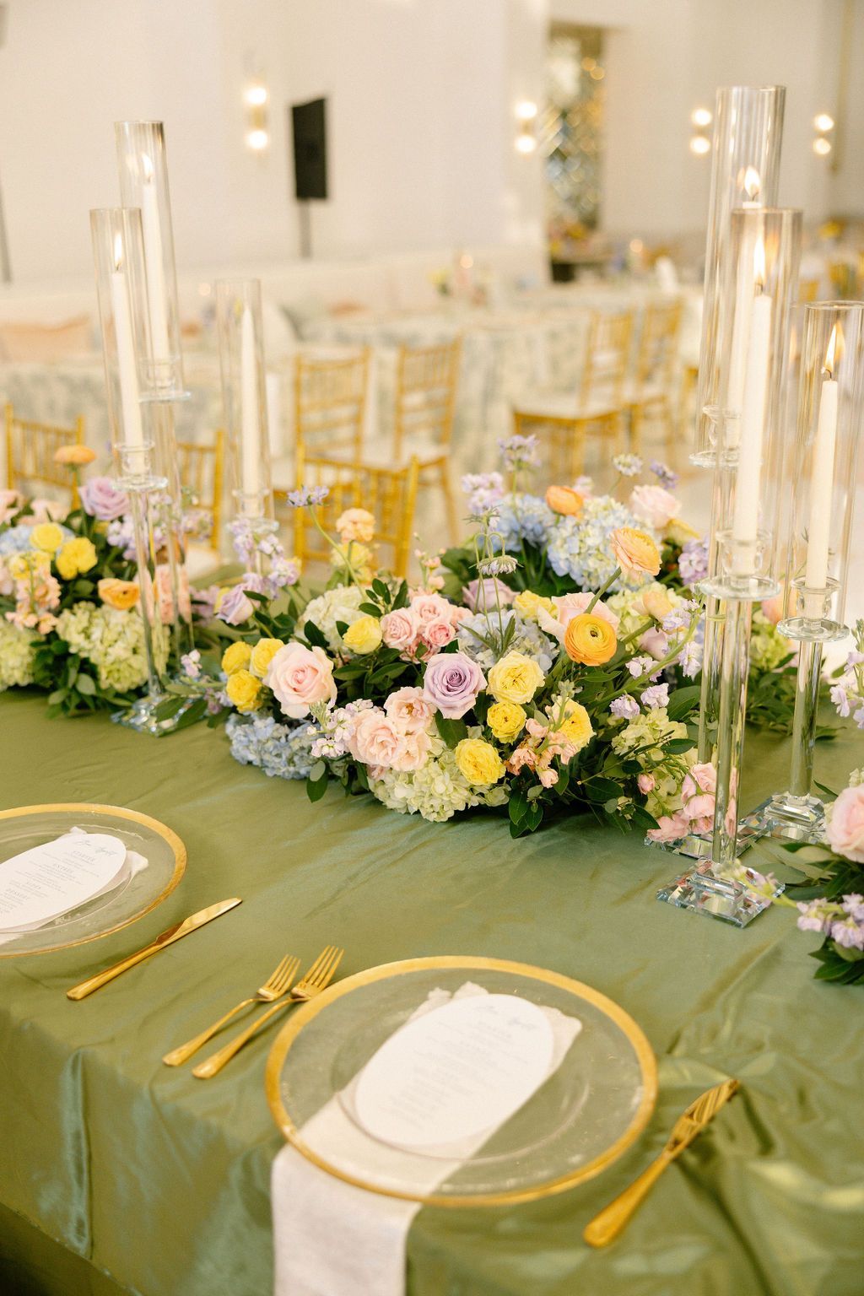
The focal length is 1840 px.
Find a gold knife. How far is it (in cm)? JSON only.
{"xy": [154, 947], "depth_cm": 171.1}
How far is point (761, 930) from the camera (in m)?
1.747
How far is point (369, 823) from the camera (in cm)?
197.5
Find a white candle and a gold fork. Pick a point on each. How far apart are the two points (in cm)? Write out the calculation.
White candle: at (753, 423), depth: about 158.7 cm
Gold fork: at (295, 996), depth: about 163.2 cm
Gap across the image: about 64.0 cm
Depth gap = 163.2 - 158.7 = 4.5 cm
Distance = sqrt(gap across the image^2 + depth gap^2) = sqrt(64.0^2 + 4.5^2) = 64.2 cm
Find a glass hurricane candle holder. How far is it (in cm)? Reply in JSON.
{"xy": [730, 192], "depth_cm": 184.5}
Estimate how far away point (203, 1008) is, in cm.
163.1
